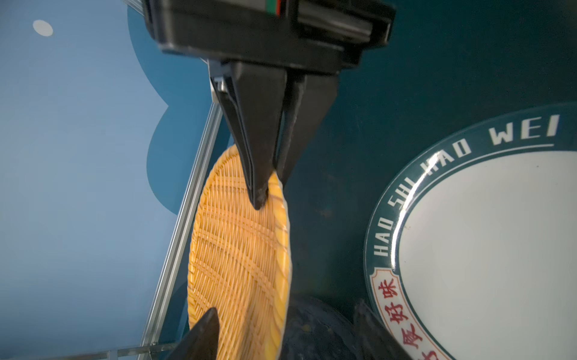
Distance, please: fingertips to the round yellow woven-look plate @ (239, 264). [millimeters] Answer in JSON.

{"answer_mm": 80}

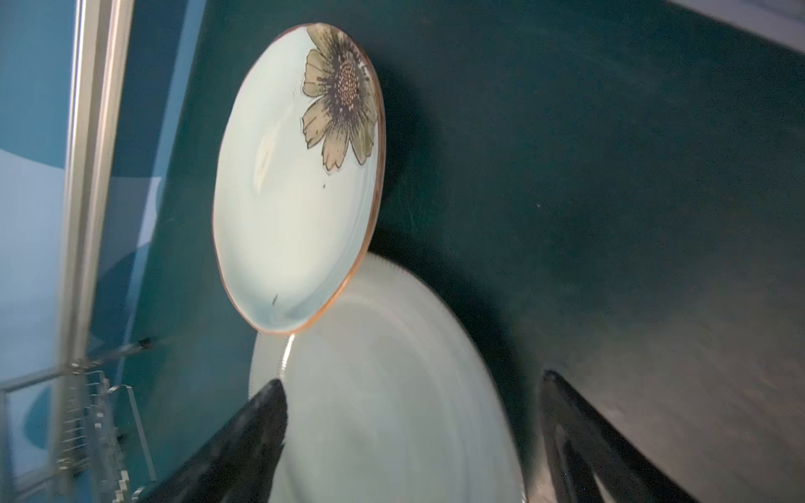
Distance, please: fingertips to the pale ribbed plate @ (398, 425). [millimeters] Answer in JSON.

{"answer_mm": 107}

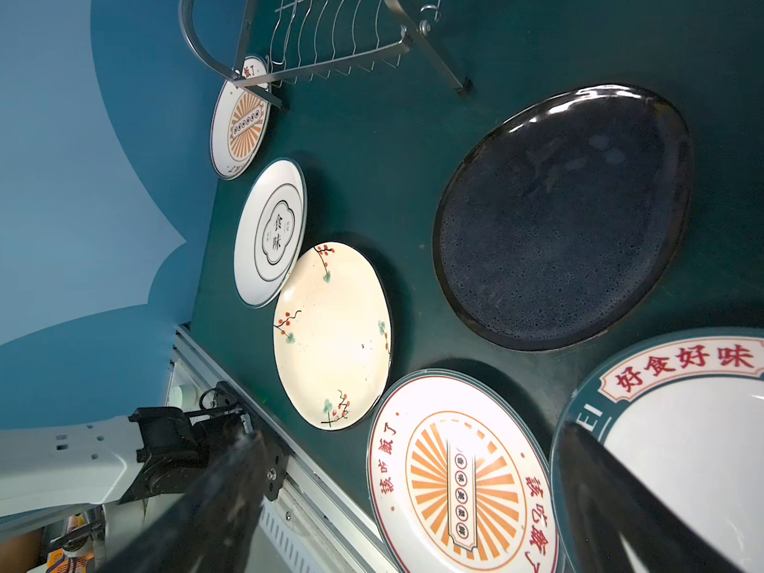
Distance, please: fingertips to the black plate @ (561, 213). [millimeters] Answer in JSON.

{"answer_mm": 208}

